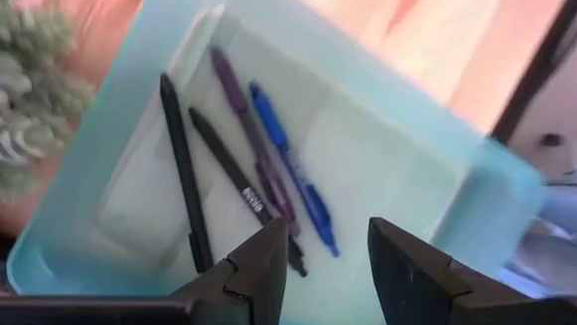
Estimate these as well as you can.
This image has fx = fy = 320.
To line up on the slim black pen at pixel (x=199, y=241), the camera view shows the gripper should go down.
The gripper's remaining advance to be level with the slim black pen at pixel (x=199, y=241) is 98 millimetres.
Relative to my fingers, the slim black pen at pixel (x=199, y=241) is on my left.
